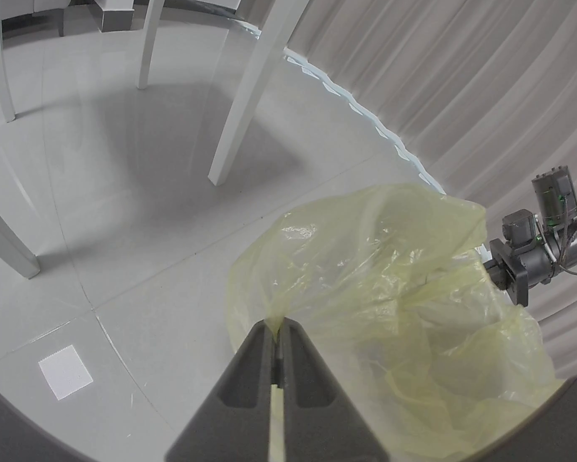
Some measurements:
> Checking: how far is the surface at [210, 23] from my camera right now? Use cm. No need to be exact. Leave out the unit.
102
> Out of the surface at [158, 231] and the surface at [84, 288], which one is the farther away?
surface at [158, 231]
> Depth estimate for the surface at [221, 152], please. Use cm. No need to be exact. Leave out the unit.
33
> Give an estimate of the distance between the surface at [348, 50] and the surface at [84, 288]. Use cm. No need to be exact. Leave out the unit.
163
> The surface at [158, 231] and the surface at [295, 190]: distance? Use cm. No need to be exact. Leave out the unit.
31
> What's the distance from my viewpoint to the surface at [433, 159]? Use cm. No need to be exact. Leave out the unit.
111
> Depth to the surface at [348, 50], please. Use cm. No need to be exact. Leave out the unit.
108
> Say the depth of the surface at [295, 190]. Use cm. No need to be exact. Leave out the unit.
49
